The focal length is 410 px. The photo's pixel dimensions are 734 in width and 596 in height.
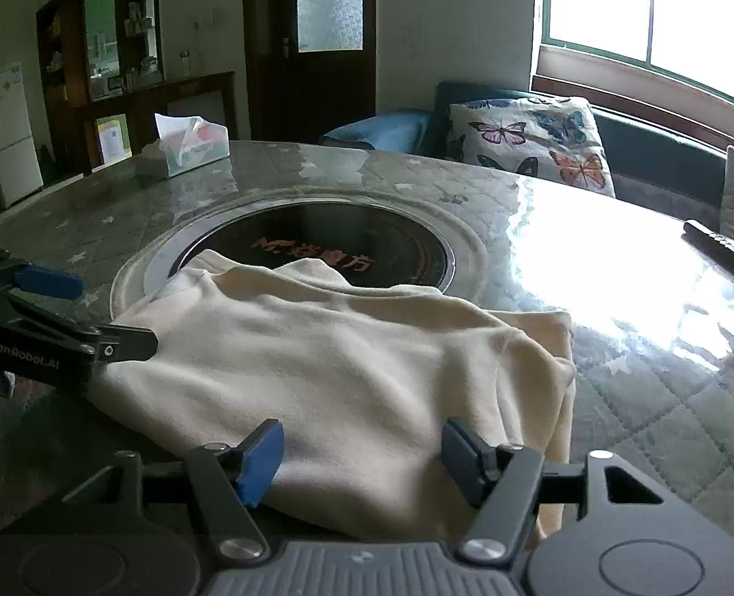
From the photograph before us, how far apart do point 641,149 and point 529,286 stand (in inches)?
64.01

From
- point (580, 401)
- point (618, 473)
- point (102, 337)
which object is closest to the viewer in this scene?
point (618, 473)

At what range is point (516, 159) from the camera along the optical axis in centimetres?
135.6

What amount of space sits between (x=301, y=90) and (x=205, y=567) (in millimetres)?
2614

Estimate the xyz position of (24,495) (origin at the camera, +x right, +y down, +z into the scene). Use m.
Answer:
(-0.177, 0.097, 0.139)

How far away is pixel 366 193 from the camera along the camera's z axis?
1.517ft

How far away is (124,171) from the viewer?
2.029 ft

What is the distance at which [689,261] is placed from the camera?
36.0cm

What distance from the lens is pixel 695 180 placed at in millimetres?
1308

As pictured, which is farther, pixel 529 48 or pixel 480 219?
pixel 529 48

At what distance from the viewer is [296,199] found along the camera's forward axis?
1.487 feet

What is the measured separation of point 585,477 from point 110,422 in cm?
21.7

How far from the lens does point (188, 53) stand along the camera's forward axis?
2.201m

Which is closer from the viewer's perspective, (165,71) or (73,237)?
(73,237)

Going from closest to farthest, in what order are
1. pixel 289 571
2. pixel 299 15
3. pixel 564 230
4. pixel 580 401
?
pixel 289 571 < pixel 580 401 < pixel 564 230 < pixel 299 15

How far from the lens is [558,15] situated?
6.086 feet

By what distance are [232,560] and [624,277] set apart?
1.224ft

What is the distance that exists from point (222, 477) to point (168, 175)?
57.5 cm

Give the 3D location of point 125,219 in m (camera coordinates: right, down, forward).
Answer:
(-0.283, -0.097, 0.424)

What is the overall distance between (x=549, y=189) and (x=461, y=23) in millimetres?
1582

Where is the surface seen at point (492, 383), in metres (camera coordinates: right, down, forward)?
(0.056, 0.038, 0.177)

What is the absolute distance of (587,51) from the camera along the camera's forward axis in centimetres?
186.8

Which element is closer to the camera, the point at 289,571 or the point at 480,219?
the point at 289,571
